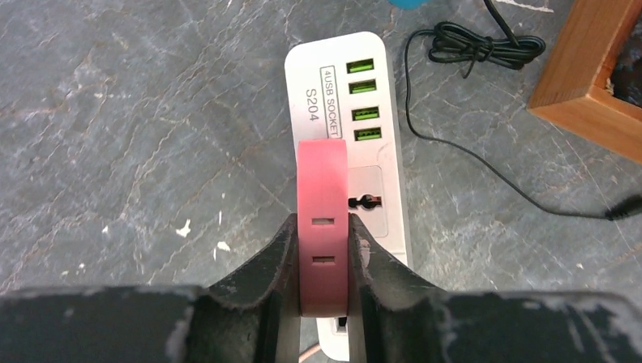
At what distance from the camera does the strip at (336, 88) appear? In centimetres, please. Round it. 16cm
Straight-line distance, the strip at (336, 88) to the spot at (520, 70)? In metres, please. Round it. 0.12m
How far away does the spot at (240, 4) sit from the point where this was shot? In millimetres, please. 200mm
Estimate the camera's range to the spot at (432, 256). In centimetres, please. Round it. 21cm
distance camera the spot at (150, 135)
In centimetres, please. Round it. 21cm
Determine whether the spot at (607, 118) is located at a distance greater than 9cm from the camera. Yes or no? Yes
